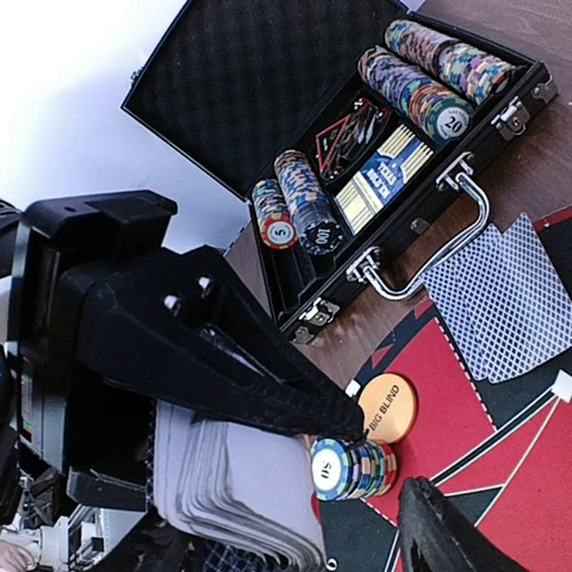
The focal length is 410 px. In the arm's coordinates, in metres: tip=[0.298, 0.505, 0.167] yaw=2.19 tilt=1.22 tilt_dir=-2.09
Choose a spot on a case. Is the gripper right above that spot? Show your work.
Case: pixel (244, 78)
Where the gripper would land: (300, 500)
Gap right in the image ≈ -0.111 m
Gap up in the image ≈ 0.427 m
Image right, in the arm's axes = (cos(yaw), sin(yaw)) = (cos(2.19), sin(2.19)) = (-0.580, 0.814)
Image up, in the arm's axes = (-sin(yaw), cos(yaw)) = (-0.814, -0.580)
Move = gap right · image right + gap up · image up = -0.111 · (-0.580, 0.814) + 0.427 · (-0.814, -0.580) = (-0.283, -0.338) m
New position = tip + move = (0.298, 0.505) + (-0.283, -0.338) = (0.015, 0.167) m
Distance to move = √((-0.283)² + (-0.338)²) = 0.441 m
Lined up (within 0.02 m)? 0.441 ≥ 0.02, so no
